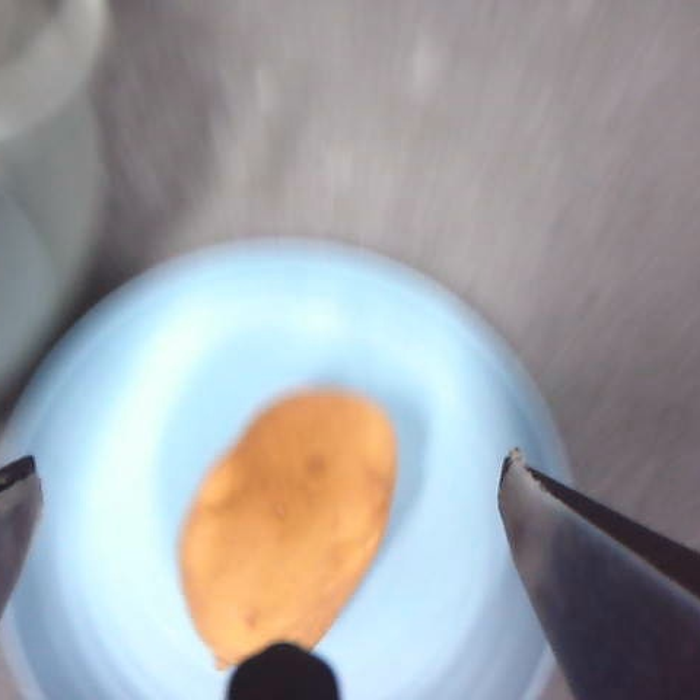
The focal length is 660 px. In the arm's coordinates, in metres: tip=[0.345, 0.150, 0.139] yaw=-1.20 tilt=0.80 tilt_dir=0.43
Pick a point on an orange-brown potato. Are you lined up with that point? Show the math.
Orange-brown potato: at (288, 516)
Going straight down, the gripper lands at: (283, 528)
Gap right in the image ≈ 0.001 m
Gap up in the image ≈ 0.004 m
Image right, in the arm's axes = (cos(yaw), sin(yaw)) = (cos(-1.20), sin(-1.20)) = (0.362, -0.932)
Image up, in the arm's axes = (-sin(yaw), cos(yaw)) = (0.932, 0.362)
Move = gap right * image right + gap up * image up = 0.001 * (0.362, -0.932) + 0.004 * (0.932, 0.362) = (0.004, 0.001) m
Goal = tip + move = (0.345, 0.150) + (0.004, 0.001) = (0.349, 0.151) m
Distance to move = sqrt(0.004^2 + 0.001^2) = 0.004 m
Lined up (within 0.02 m)? 0.004 < 0.02, so yes
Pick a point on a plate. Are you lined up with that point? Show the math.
Plate: at (159, 379)
Going straight down, the gripper lands at: (283, 528)
Gap right in the image ≈ -0.052 m
Gap up in the image ≈ 0.067 m
Image right, in the arm's axes = (cos(yaw), sin(yaw)) = (cos(-1.20), sin(-1.20)) = (0.362, -0.932)
Image up, in the arm's axes = (-sin(yaw), cos(yaw)) = (0.932, 0.362)
Move = gap right * image right + gap up * image up = -0.052 * (0.362, -0.932) + 0.067 * (0.932, 0.362) = (0.044, 0.073) m
Goal = tip + move = (0.345, 0.150) + (0.044, 0.073) = (0.389, 0.223) m
Distance to move = sqrt(0.044^2 + 0.073^2) = 0.085 m
Lined up (within 0.02 m)? 0.085 >= 0.02, so no
